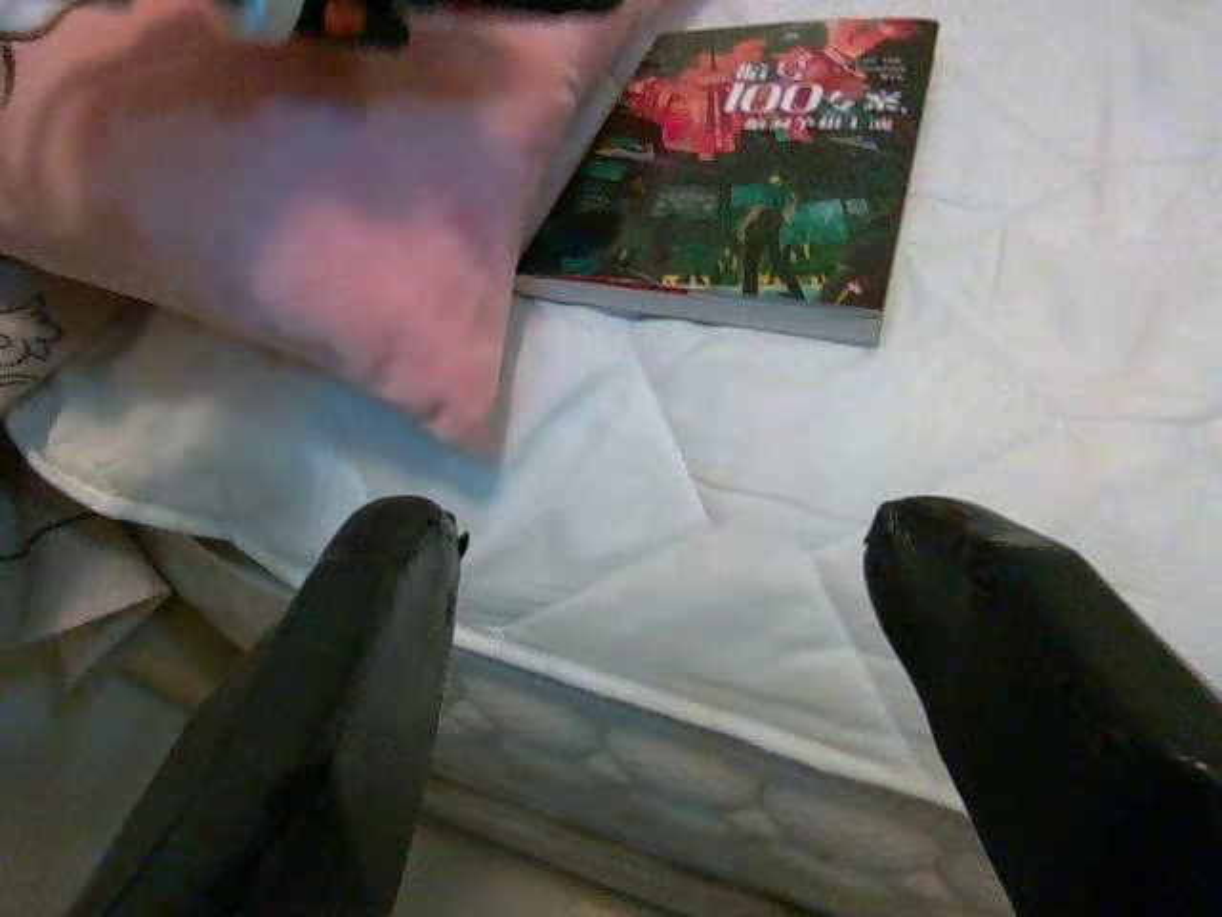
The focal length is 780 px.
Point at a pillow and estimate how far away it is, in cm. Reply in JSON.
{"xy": [306, 209], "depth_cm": 23.8}
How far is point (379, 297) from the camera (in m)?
0.247
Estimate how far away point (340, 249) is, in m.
0.241
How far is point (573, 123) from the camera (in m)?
0.332
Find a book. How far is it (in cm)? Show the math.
Pixel: (753, 163)
Edges: (593, 143), (907, 184)
Apparent span = sqrt((907 - 593)^2 + (184 - 143)^2) = 317 px
Physical span: about 13.4 cm
Depth = focal length * physical span / apparent span = 780 * 13.4 / 317 = 33.0 cm
